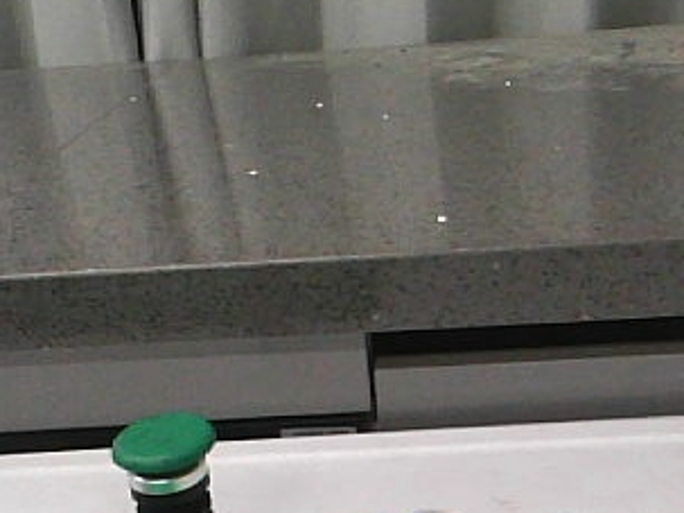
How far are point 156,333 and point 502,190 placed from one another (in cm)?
20.2

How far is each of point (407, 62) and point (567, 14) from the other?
0.202 meters

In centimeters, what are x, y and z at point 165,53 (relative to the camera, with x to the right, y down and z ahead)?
(-17.5, -20.2, 112.9)

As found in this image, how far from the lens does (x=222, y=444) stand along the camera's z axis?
563 mm

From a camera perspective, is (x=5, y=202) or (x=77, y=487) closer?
(x=77, y=487)

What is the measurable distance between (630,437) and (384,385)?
124 mm

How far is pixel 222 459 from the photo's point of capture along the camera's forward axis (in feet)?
1.802

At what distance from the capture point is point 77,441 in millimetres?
580

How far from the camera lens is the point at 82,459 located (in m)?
0.563

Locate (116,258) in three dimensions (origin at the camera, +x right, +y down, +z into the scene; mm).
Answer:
(-110, 1, 551)

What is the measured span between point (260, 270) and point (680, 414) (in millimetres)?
222

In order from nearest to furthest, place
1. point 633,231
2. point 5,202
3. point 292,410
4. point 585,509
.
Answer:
point 585,509 < point 633,231 < point 292,410 < point 5,202

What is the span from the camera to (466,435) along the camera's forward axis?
1.804 ft

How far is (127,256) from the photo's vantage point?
553mm

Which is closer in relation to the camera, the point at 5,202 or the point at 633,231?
the point at 633,231

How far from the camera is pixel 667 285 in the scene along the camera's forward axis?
1.687 feet

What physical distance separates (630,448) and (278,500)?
16.9 cm

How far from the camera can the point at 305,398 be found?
563 mm

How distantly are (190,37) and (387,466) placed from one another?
0.703 meters

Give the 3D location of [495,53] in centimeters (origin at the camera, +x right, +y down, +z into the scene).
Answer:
(14.0, -18.5, 101.8)

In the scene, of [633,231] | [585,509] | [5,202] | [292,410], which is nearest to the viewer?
[585,509]

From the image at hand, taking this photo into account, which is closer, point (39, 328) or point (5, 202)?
point (39, 328)

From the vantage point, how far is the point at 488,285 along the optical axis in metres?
0.521
